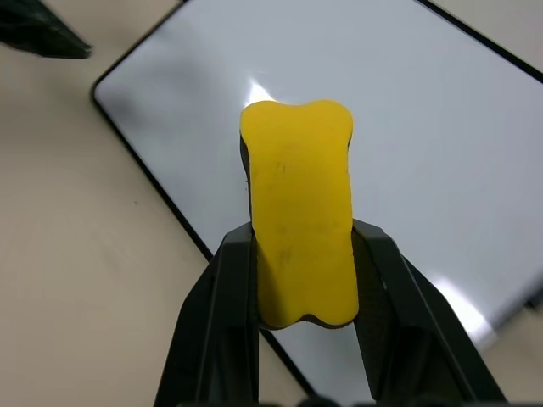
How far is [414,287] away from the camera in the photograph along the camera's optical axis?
0.224 feet

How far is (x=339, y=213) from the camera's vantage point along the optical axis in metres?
0.090

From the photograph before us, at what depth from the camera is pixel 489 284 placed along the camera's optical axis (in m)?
0.142

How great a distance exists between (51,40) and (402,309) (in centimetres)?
15.8

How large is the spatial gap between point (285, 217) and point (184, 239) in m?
0.109

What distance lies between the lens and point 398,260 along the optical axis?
0.074 meters

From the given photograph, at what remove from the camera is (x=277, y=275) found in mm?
85

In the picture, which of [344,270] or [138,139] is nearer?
[344,270]

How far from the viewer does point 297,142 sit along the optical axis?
98 millimetres

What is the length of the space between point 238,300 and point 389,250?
0.037 metres

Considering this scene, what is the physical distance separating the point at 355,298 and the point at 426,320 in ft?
0.075

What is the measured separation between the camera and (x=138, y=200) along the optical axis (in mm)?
195

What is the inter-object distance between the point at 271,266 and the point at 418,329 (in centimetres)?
3.7

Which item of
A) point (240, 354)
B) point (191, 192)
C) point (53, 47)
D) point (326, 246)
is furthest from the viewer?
point (191, 192)

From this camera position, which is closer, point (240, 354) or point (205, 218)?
point (240, 354)

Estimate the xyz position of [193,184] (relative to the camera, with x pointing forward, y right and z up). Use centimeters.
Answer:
(18.9, -4.1, 1.1)

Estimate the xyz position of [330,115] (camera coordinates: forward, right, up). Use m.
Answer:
(0.101, 0.019, 0.026)

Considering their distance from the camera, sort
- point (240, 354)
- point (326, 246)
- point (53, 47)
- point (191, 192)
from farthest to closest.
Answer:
1. point (191, 192)
2. point (53, 47)
3. point (326, 246)
4. point (240, 354)

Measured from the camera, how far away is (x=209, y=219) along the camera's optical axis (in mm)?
182

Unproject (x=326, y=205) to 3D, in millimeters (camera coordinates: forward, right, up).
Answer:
(91, 16, -1)

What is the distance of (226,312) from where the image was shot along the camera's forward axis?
0.208 ft

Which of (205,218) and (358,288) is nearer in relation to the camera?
(358,288)

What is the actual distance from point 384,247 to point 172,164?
14.5 cm
